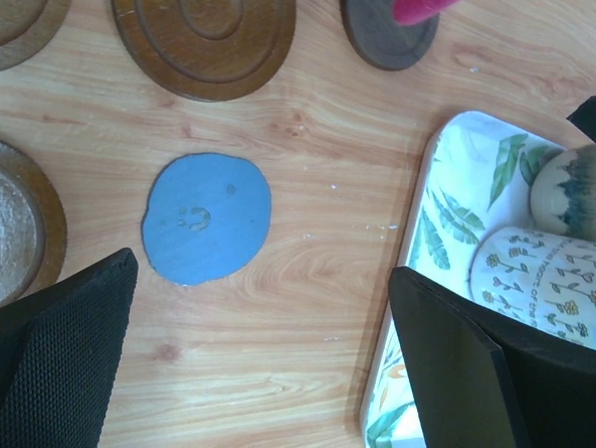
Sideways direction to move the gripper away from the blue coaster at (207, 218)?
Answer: Right
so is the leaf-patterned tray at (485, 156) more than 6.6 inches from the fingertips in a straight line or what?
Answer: Yes
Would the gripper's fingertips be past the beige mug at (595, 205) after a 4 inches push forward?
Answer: No
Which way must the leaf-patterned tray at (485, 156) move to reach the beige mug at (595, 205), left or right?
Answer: Right
